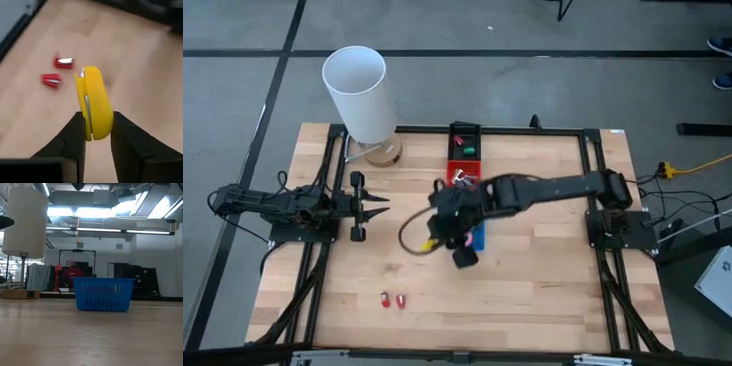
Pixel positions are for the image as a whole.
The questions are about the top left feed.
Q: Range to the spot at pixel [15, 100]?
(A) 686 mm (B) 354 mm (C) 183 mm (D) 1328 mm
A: (B)
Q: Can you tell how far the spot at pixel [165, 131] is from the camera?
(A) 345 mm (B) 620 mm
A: (A)
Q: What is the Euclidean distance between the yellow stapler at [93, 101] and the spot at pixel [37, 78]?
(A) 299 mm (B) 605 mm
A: (A)
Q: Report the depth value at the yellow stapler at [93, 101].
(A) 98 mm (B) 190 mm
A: (A)
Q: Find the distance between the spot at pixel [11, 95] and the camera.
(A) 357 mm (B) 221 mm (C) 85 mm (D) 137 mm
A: (A)
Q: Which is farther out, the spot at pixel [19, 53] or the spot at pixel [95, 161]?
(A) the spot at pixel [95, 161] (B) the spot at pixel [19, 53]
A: (B)
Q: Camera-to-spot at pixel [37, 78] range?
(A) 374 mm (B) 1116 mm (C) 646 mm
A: (A)
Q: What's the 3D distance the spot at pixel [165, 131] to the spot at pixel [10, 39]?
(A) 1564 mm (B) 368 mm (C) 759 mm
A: (B)
